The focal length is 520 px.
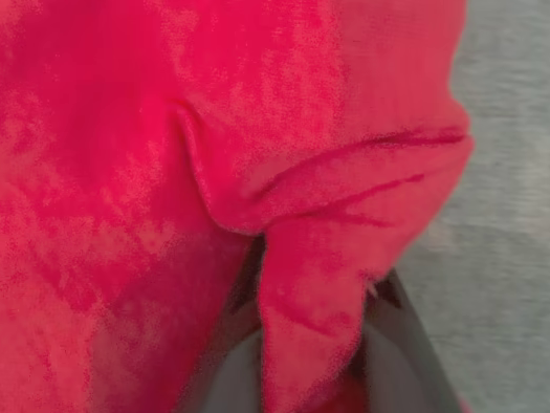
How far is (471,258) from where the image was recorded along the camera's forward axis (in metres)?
0.114

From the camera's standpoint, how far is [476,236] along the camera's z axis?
11.3 centimetres

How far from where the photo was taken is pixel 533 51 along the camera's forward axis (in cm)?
10.4

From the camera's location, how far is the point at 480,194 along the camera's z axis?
0.365 feet

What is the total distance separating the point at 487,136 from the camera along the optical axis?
0.108 metres

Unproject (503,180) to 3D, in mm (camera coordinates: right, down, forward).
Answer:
(49, -5, 110)

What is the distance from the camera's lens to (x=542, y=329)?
117 millimetres

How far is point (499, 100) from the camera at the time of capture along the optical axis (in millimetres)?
107

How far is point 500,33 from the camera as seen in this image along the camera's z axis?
104 millimetres

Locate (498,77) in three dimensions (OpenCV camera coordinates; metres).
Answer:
(0.047, -0.027, 0.106)

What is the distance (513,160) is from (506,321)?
0.037m

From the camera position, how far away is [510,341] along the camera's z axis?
118mm

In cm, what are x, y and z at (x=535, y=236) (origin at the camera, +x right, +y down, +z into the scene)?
(5.7, 0.7, 11.2)
